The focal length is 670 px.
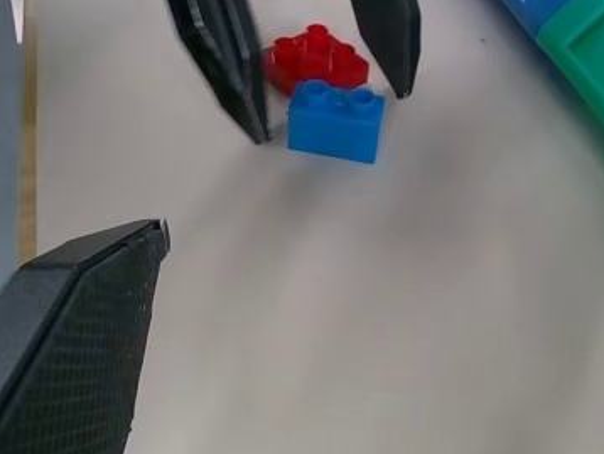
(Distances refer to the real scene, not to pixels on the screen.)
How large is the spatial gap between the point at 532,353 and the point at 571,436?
2.5 cm

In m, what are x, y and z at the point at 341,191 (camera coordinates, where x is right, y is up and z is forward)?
(0.014, 0.013, 0.234)

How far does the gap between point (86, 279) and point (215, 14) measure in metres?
0.133

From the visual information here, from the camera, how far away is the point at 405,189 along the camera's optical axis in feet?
0.768

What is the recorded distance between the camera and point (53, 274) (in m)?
0.077

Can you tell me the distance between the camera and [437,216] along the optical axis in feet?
0.739

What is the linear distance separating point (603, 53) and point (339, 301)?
0.420 ft

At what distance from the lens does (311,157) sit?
9.66 inches

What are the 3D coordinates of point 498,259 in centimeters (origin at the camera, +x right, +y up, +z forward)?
(6.4, -1.0, 21.3)

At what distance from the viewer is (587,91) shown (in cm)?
22.8

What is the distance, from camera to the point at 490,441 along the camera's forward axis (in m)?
0.176

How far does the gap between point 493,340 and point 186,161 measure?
12.4cm

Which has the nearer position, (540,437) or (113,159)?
(540,437)

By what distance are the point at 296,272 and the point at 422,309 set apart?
1.62 inches

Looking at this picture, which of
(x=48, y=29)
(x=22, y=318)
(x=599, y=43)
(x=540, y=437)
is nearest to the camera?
(x=22, y=318)

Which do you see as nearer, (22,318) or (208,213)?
(22,318)

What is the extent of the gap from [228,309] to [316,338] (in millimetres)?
28

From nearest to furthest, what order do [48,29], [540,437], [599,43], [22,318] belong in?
1. [22,318]
2. [540,437]
3. [599,43]
4. [48,29]

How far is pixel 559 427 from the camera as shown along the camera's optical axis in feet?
0.578

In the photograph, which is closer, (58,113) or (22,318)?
(22,318)

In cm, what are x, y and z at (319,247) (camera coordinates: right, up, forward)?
(0.6, -0.6, 21.9)

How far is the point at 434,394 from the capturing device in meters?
0.185

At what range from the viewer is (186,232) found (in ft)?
0.738
